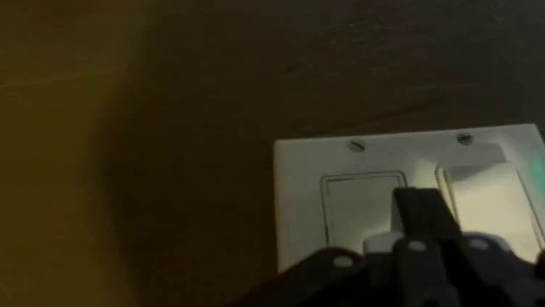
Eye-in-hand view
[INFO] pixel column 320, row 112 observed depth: 235 millimeters
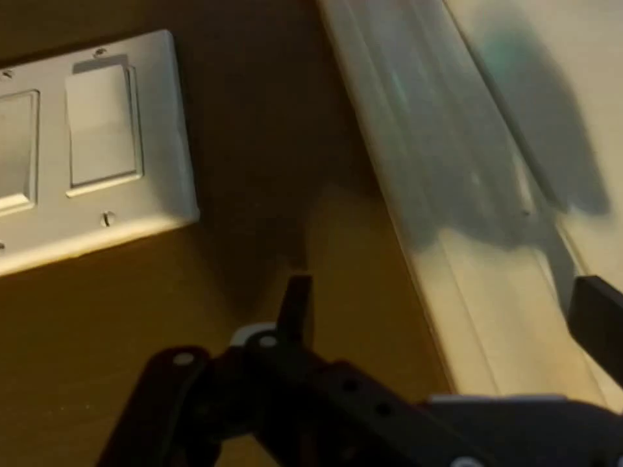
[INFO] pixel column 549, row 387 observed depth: 160 millimeters
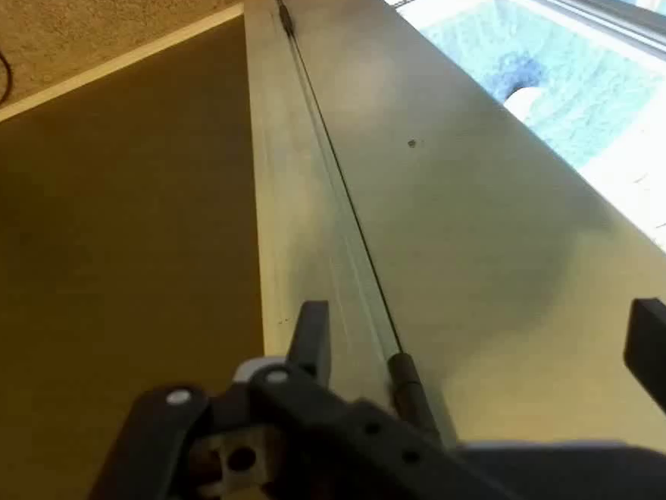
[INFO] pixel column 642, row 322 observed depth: 145 millimeters
